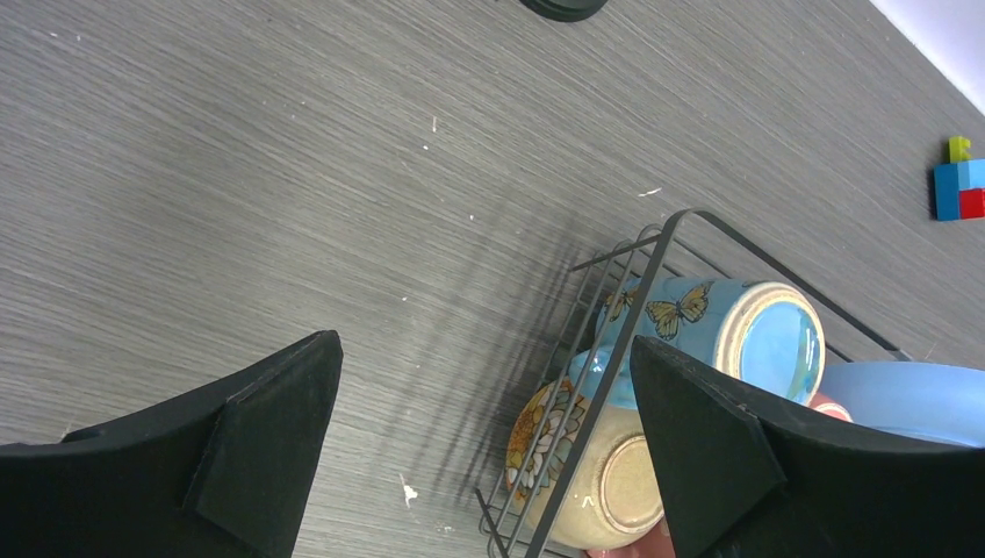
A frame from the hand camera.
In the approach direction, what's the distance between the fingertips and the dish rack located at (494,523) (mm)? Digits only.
6

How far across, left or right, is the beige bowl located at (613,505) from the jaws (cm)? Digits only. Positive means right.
7.4

